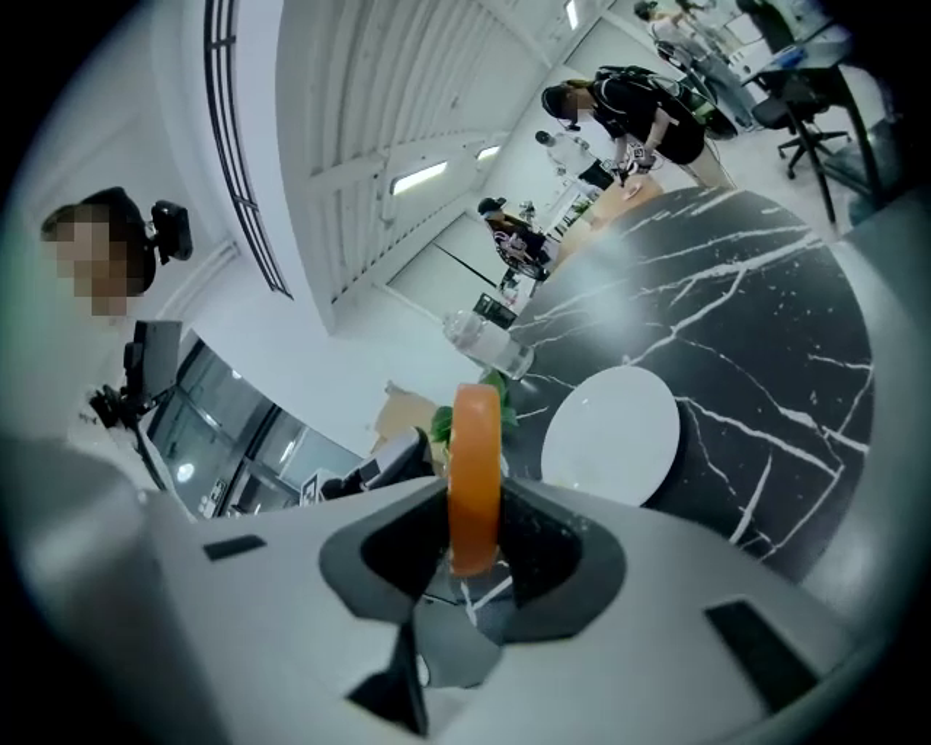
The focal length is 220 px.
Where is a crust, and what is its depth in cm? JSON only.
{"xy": [476, 467], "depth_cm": 9.0}
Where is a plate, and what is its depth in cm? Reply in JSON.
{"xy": [613, 432], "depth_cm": 17.9}
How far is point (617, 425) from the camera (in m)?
0.179
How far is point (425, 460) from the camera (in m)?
0.221
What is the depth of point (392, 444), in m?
0.219
